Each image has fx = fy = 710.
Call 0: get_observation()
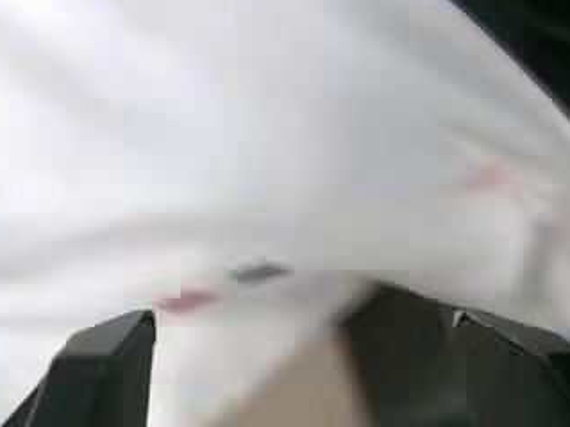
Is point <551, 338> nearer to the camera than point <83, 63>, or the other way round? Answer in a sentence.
Point <551, 338> is closer.
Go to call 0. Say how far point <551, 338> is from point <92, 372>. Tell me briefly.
~0.054 metres
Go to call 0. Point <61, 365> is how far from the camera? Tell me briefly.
Looks like 0.075 metres.
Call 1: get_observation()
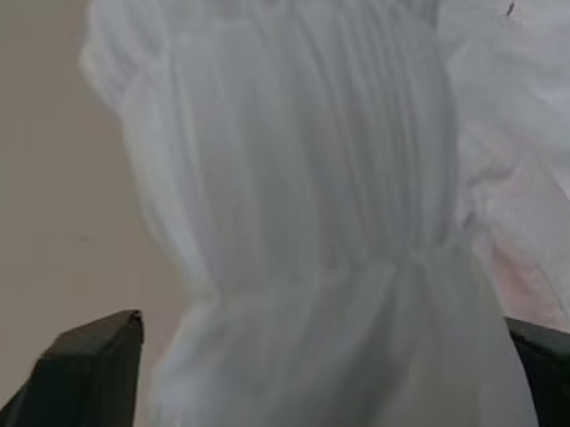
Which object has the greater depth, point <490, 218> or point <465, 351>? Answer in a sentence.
Point <490, 218> is further.
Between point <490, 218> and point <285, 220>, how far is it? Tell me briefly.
About 0.162 metres, straight-line.
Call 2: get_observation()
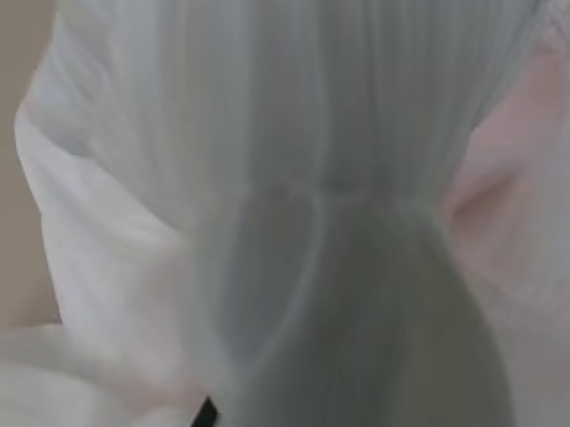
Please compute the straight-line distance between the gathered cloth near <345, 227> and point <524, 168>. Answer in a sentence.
I get 0.072 metres.
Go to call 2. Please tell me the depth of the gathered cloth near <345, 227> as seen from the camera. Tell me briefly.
0.073 metres or so.
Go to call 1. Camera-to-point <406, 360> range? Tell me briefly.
Roughly 0.064 metres.
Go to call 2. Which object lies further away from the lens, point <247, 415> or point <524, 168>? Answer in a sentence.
The more distant is point <524, 168>.
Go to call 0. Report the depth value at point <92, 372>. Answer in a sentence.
I'd estimate 0.074 metres.
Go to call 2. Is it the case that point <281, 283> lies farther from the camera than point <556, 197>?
no
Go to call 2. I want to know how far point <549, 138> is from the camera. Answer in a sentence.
It's roughly 0.135 metres from the lens.
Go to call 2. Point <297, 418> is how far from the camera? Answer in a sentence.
It's 0.066 metres away.
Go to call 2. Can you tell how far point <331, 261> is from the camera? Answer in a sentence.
The depth is 0.072 metres.
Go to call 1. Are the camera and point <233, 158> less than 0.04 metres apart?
no
